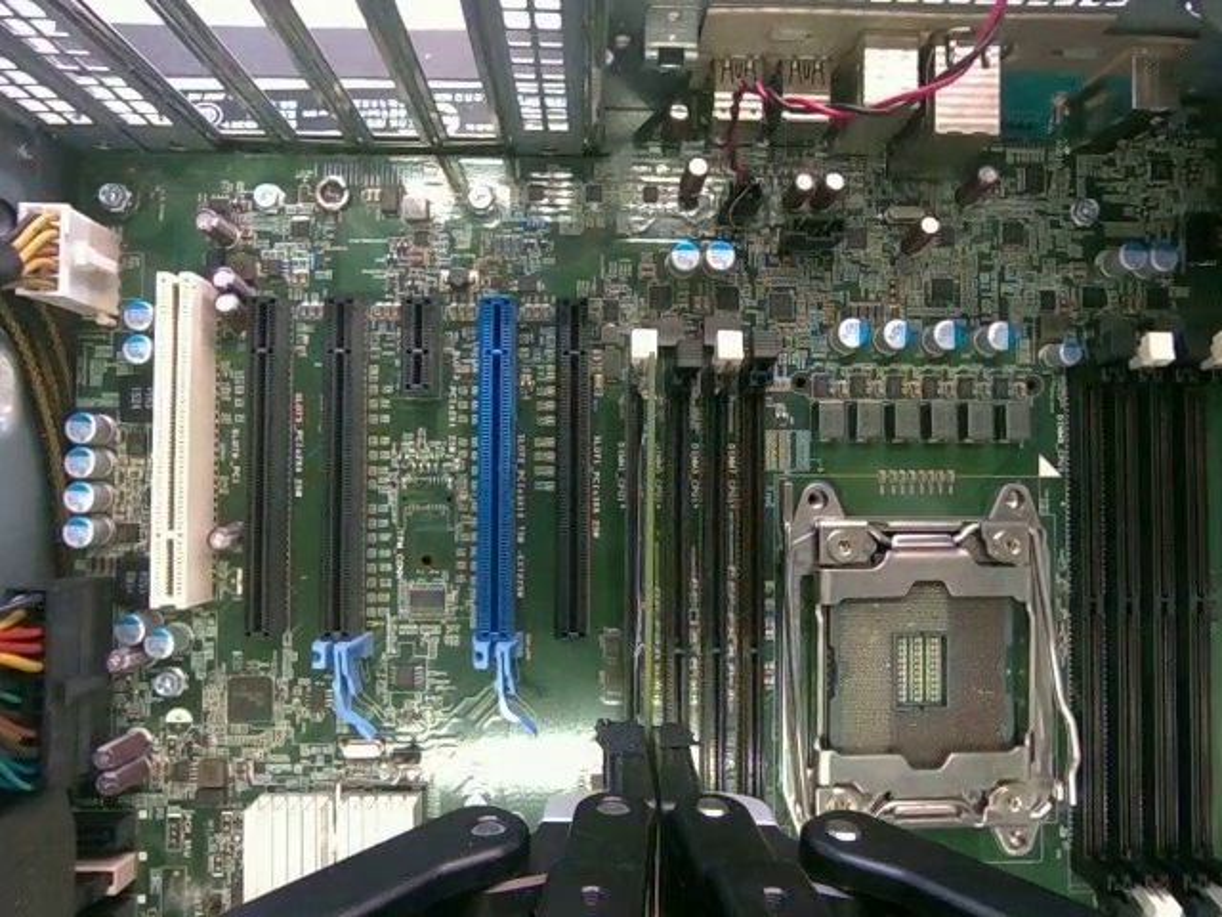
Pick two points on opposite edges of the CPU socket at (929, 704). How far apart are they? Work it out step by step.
Real span ≈ 8.5 cm
Endpoints: (928, 825), (931, 517)
Span in the image = √((931 - 928)² + (825 - 517)²) = 308 px
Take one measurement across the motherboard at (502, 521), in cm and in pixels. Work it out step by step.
Real span ≈ 28.2 cm
Endpoints: (90, 528), (1111, 513)
Span in the image = √((1111 - 90)² + (528 - 513)²) = 1021 px
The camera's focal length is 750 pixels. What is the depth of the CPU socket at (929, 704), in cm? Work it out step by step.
Depth = focal length × real span / span in the image = 750 × 8.5 / 308 = 20.7 cm
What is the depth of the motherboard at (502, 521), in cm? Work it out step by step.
Depth = focal length × real span / span in the image = 750 × 28.2 / 1021 = 20.7 cm
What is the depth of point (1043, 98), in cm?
20.9
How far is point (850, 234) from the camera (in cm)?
21.3
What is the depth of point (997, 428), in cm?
20.9
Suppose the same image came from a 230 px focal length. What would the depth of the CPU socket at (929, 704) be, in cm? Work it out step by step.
Depth = focal length × real span / span in the image = 230 × 8.5 / 308 = 6.3 cm
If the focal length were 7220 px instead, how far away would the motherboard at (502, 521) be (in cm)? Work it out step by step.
Depth = focal length × real span / span in the image = 7220 × 28.2 / 1021 = 199.4 cm
